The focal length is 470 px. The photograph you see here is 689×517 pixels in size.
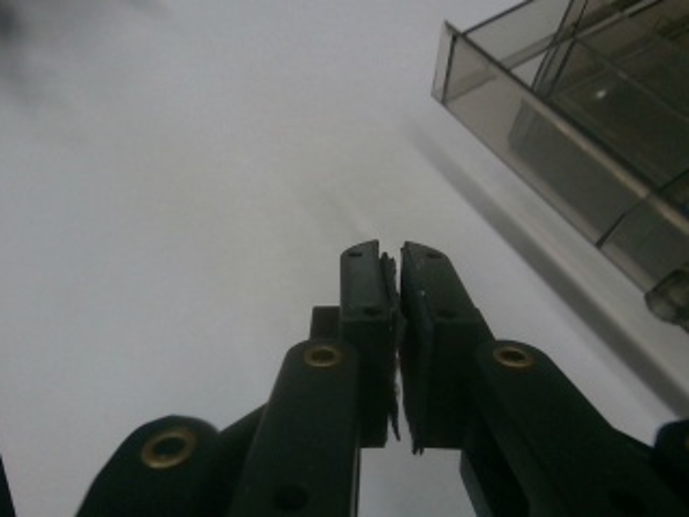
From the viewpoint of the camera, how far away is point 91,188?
239mm

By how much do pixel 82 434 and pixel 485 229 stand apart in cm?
19.3

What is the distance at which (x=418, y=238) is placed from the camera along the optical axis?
224 mm

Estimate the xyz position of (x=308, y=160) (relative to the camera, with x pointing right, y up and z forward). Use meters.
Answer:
(-0.019, 0.052, 0.248)

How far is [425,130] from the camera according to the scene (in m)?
0.26

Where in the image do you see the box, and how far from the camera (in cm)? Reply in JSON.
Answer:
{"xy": [642, 119], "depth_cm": 18.3}

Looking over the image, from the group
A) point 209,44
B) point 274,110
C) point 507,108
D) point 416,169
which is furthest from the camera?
point 209,44

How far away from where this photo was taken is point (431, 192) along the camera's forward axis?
0.24m

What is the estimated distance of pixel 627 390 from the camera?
187 millimetres

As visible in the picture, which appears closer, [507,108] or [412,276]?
[412,276]

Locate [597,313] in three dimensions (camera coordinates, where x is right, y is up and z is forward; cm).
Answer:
(11.0, -2.4, 20.4)

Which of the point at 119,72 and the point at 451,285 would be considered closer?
the point at 451,285

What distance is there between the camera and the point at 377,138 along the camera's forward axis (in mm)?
255

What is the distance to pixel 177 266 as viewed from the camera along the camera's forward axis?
21.7 cm

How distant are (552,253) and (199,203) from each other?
17.3 centimetres

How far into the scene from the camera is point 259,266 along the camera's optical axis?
0.710 ft

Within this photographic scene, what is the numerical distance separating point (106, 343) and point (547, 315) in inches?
7.48

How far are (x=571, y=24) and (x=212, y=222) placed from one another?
17.5 cm
